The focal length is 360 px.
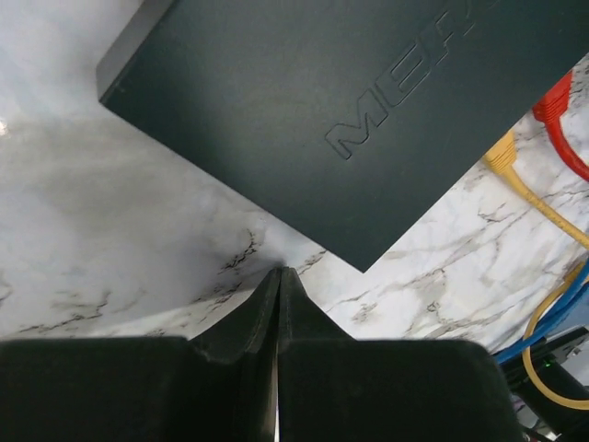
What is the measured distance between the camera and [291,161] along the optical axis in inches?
3.56

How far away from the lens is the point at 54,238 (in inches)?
4.01

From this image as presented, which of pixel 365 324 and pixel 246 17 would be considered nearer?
pixel 246 17

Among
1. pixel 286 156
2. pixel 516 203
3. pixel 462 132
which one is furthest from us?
pixel 516 203

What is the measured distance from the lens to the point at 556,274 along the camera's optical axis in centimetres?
29.9

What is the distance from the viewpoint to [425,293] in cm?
21.8

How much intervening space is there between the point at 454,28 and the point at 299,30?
0.135ft

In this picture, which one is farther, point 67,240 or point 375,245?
point 375,245

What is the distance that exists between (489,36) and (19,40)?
0.109m

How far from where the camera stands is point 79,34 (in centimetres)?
7.7

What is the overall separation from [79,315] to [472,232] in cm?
19.0

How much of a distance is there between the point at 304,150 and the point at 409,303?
0.157 metres

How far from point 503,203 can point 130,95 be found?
0.193 metres

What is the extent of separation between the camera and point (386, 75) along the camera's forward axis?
0.285 ft

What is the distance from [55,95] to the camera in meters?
0.082

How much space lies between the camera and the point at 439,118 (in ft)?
0.337

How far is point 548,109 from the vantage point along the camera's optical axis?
0.137 metres

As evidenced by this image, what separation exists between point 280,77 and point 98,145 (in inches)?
2.02

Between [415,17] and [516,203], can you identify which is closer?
[415,17]

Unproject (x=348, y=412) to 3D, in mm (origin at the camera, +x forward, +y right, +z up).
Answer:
(37, 5, -19)

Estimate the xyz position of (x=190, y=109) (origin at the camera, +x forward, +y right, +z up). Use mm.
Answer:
(72, -21, 23)

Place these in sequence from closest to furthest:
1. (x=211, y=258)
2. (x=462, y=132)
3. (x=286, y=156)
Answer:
(x=286, y=156), (x=462, y=132), (x=211, y=258)

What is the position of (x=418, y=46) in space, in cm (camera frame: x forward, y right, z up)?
(8.5, 2.9, 4.3)
